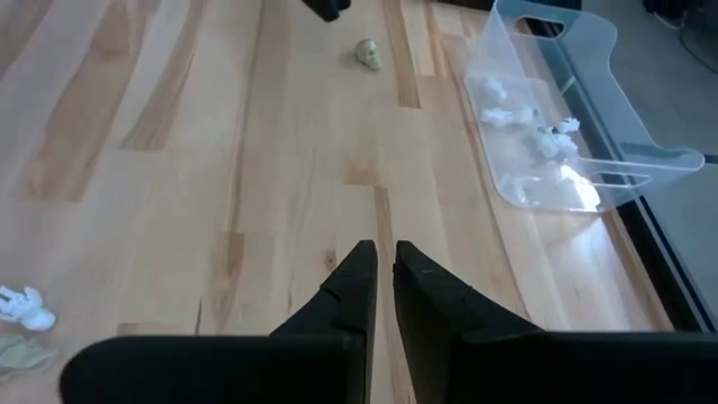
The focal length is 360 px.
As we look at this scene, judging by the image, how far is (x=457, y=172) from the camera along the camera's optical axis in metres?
0.328

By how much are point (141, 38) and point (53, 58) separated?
0.234 feet

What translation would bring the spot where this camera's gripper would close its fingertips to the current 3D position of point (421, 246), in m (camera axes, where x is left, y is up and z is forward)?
(-0.040, -0.018, 0.173)

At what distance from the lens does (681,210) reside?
64.07 inches

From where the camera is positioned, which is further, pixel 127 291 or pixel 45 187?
pixel 45 187

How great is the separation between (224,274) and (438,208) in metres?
0.172

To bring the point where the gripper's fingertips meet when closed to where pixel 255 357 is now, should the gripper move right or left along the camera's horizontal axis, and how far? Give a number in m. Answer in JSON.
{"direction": "left", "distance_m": 0.020}

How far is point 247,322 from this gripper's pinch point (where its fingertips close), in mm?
154

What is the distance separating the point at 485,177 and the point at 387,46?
187 millimetres

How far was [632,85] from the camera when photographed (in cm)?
215.9

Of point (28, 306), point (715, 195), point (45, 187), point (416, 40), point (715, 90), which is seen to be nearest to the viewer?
point (28, 306)

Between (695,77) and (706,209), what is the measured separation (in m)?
1.245

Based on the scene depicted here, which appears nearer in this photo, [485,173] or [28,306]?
[28,306]

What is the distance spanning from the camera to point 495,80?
0.357 meters

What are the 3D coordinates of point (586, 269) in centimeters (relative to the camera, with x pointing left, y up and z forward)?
(-19.2, -5.9, 30.2)

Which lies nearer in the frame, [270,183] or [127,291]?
[127,291]

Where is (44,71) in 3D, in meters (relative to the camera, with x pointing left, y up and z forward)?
(0.254, 0.104, 0.295)

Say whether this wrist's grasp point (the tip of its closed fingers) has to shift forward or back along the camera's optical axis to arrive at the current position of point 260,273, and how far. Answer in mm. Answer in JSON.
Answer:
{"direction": "forward", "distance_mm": 137}

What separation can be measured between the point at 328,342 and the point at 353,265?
52 mm

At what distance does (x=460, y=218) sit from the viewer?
0.303 metres

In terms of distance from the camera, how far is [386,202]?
0.296 m

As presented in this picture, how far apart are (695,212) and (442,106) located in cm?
193.0

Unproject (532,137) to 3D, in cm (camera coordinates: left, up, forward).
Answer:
(-17.7, 6.2, 36.4)

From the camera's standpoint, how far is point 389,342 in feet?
0.784

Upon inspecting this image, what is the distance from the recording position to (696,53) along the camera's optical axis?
2.559 metres

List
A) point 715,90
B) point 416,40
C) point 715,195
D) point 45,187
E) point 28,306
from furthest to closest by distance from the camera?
point 715,90 > point 715,195 > point 416,40 > point 45,187 > point 28,306

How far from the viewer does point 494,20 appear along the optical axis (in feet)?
1.105
